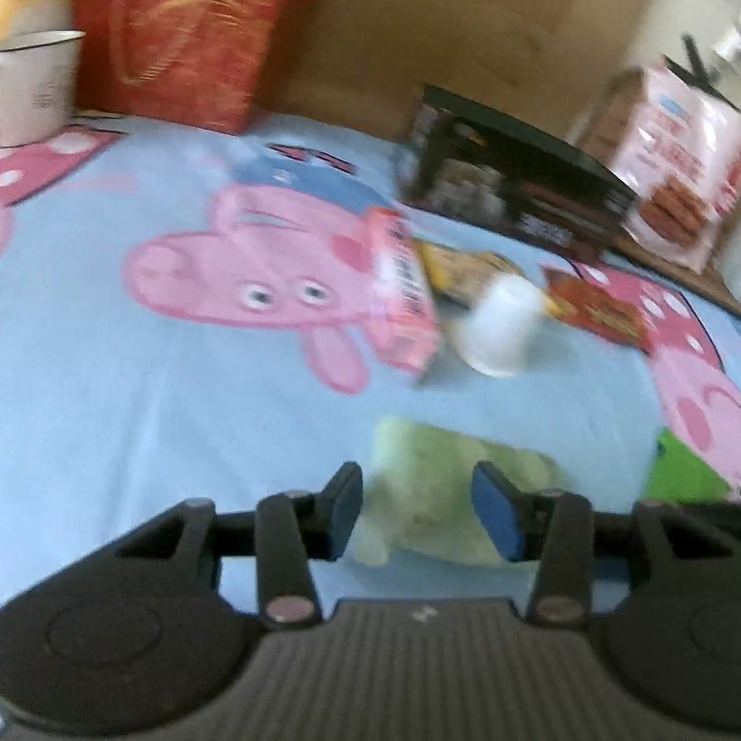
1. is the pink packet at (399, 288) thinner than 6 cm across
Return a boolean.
true
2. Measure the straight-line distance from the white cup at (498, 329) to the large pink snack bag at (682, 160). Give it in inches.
16.6 in
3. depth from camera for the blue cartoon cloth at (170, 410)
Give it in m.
0.153 m
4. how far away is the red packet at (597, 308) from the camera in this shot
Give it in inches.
12.6 in
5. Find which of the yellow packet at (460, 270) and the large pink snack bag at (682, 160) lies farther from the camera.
the large pink snack bag
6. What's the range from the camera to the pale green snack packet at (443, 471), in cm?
15.5 cm
